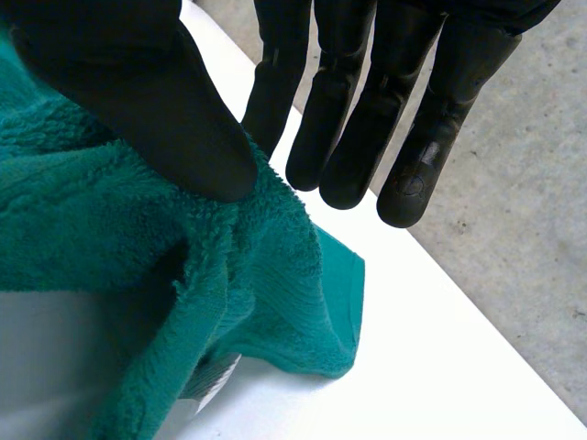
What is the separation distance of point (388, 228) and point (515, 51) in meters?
0.320

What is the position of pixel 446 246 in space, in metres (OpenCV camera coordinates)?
(0.265, 0.050, 0.613)

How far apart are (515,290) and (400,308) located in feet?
0.802

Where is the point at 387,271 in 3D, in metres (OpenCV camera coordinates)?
(0.132, 0.074, 0.489)

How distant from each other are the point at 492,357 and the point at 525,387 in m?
0.061

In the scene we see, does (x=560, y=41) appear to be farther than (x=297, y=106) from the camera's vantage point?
No

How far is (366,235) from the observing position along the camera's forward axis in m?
0.526

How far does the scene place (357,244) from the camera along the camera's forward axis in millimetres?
490

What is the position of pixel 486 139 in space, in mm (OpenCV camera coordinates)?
(307, -121, 562)

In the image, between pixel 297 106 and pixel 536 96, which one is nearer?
pixel 536 96

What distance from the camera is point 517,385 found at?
489 mm

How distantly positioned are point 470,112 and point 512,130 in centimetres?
6.6

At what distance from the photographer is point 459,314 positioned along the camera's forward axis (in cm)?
52.8

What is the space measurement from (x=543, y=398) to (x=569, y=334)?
0.338ft

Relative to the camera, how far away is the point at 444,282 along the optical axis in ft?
1.885

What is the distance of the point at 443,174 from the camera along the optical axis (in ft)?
1.976

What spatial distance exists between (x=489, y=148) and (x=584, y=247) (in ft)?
0.632

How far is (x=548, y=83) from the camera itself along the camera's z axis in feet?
1.674

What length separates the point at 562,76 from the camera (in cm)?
50.1

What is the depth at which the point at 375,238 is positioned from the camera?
1.752 ft
